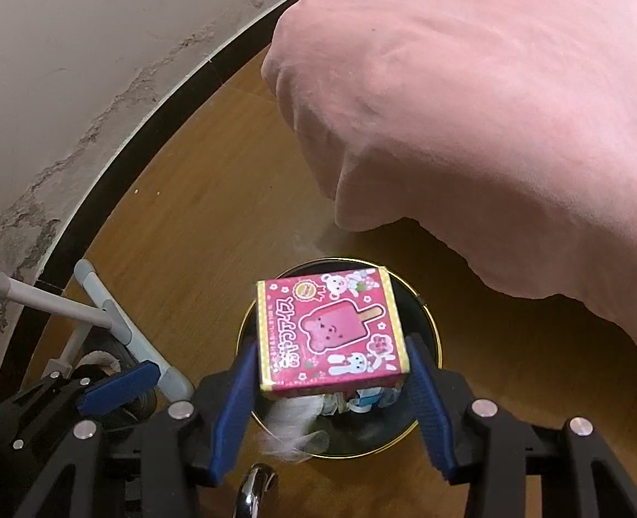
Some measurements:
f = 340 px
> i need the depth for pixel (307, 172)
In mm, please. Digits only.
735
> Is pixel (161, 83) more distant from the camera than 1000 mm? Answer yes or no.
No
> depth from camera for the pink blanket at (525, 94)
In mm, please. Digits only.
235
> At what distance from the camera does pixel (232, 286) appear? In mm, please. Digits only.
681
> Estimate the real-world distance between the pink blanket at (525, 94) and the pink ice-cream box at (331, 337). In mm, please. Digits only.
278
